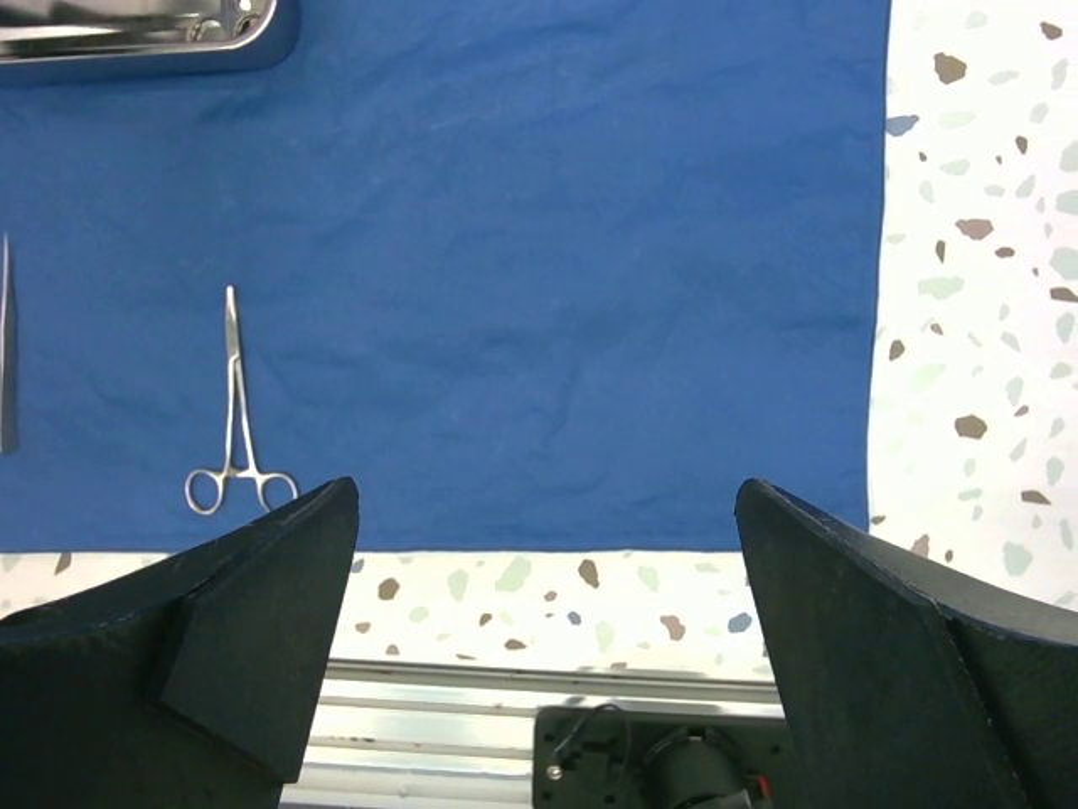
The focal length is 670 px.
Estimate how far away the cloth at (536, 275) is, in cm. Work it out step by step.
Actual size ≈ 50.8 cm
Edge pixels: (16, 275), (876, 275)
Apparent size = 876 - 16 = 860 px
Distance from the camera = focal length × actual size / apparent size = 670 × 50.8 / 860 = 39.6 cm
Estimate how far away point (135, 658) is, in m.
0.07
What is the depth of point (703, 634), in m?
0.41
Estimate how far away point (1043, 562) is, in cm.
39.7
